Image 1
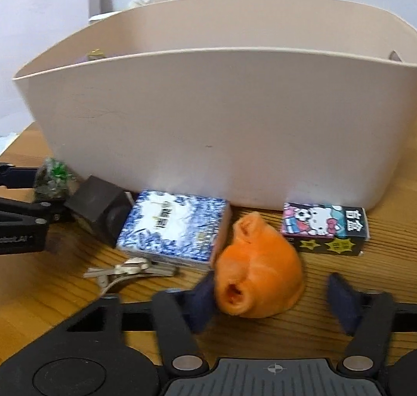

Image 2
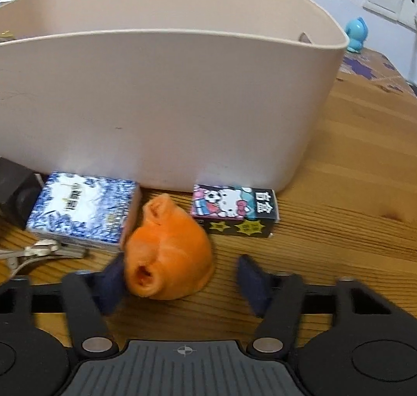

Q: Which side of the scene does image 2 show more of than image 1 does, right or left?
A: right
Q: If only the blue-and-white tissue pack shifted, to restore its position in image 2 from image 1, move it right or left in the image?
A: left
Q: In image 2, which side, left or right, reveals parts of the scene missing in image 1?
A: right
